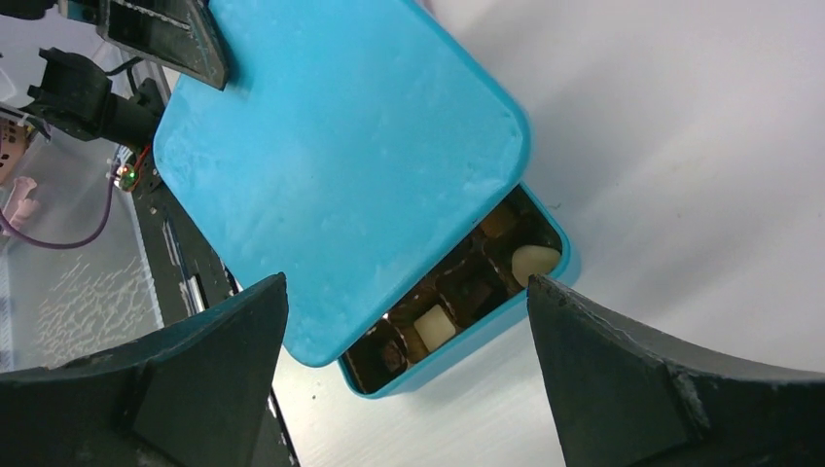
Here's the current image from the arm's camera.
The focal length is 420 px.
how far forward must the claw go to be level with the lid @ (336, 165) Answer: 6.9 cm.
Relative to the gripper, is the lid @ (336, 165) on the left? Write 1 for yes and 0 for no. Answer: 1
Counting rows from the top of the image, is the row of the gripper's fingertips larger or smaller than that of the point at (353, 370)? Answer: Smaller.
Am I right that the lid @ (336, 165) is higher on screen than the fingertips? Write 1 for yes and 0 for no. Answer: 1.
